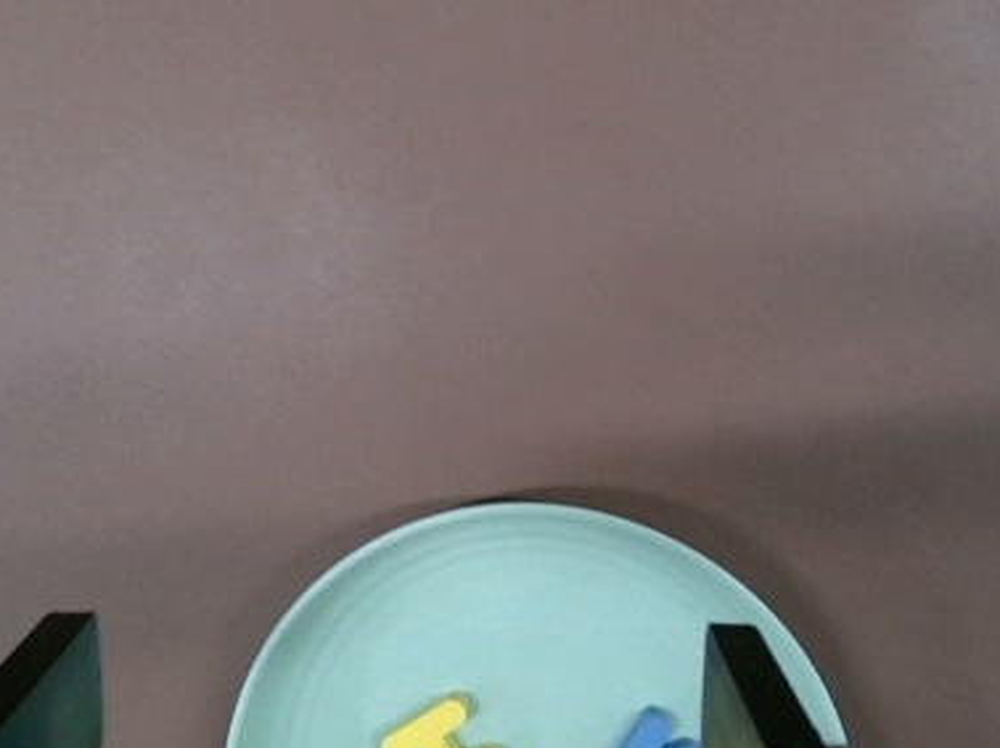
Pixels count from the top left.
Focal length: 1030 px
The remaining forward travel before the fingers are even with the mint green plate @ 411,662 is seven inches.
